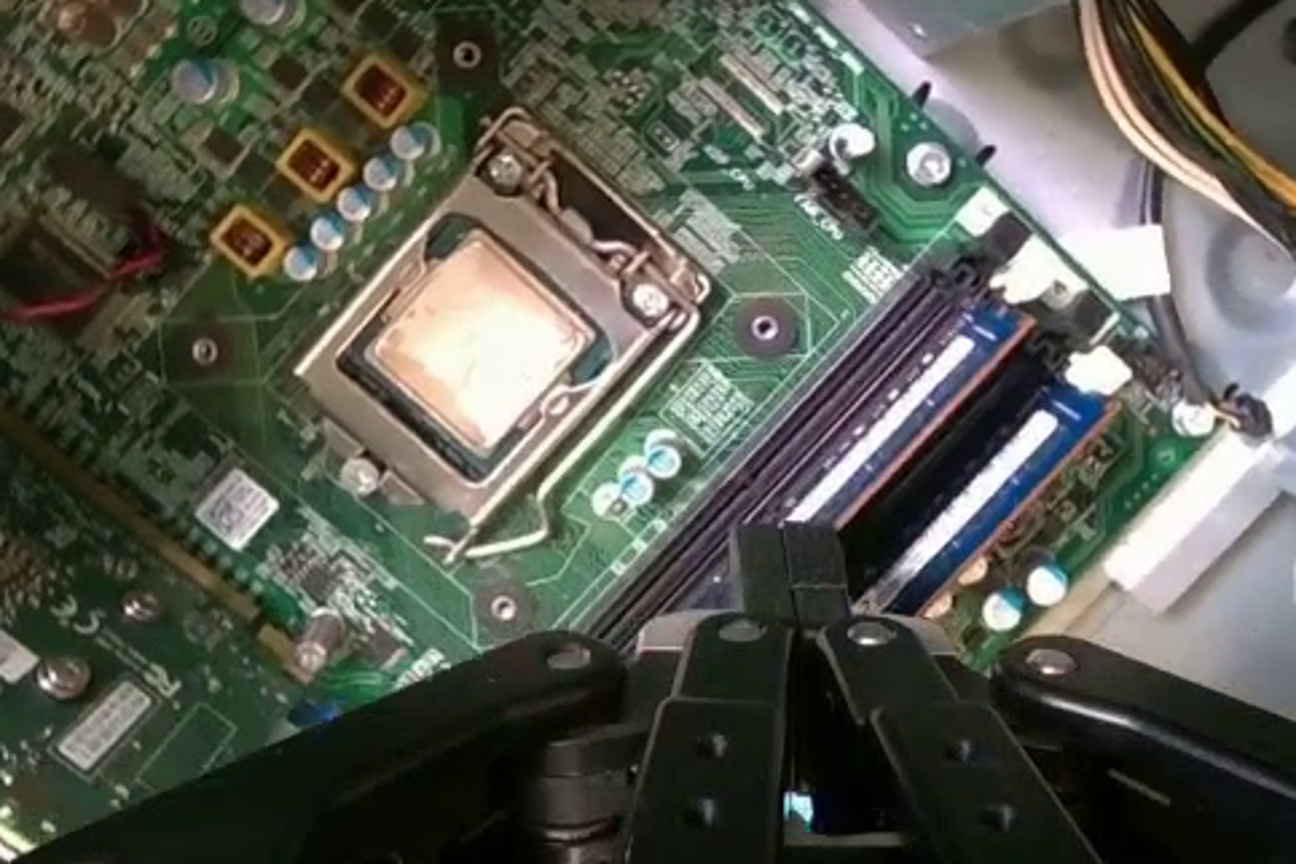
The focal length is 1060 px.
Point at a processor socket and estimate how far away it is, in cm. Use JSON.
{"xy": [492, 352], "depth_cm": 19.6}
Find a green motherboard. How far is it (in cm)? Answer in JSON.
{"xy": [371, 38], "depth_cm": 19.4}
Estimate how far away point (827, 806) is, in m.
0.115
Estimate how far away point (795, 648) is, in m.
0.129
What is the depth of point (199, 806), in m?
0.085
